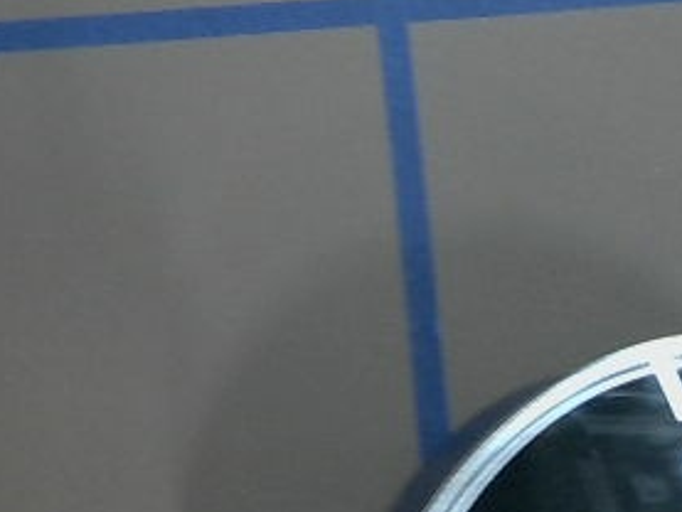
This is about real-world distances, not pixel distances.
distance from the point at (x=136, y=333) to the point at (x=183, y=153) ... 56 millimetres.
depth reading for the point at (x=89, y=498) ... 344 millimetres.
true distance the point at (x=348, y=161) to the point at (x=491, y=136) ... 47 millimetres.
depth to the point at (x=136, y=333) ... 349 millimetres.
